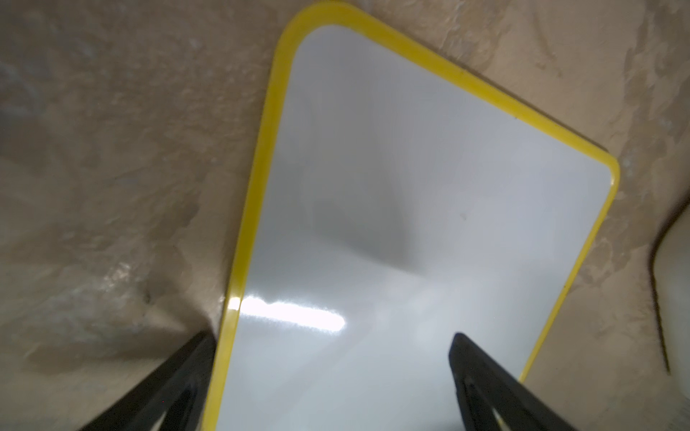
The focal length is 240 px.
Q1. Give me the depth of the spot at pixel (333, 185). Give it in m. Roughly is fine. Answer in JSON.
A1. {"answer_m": 0.09}

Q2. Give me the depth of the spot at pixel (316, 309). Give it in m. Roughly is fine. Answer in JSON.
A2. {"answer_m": 0.11}

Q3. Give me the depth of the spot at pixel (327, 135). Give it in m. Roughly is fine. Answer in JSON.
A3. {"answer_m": 0.09}

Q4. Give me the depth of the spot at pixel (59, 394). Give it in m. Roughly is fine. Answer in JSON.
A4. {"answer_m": 0.08}

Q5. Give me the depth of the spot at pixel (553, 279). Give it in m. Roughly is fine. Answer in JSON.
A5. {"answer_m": 0.16}

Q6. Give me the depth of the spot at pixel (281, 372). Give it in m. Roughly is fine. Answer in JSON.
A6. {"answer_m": 0.11}

